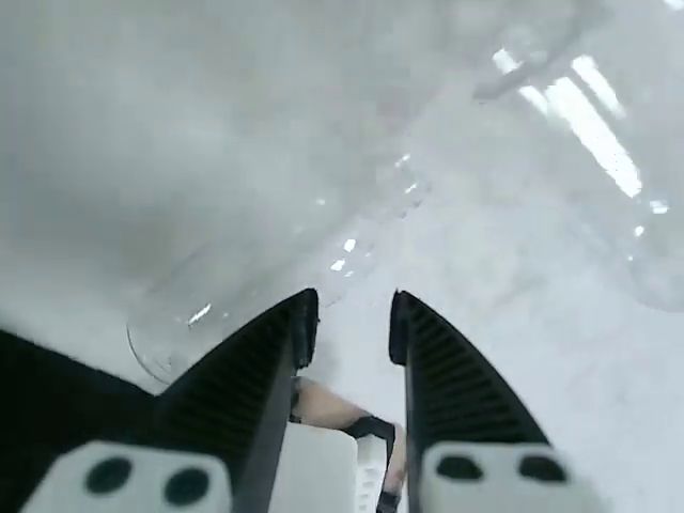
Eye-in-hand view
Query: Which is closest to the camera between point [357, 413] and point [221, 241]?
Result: point [221, 241]
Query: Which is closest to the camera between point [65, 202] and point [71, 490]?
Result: point [71, 490]
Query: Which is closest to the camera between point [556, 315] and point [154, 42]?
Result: point [154, 42]
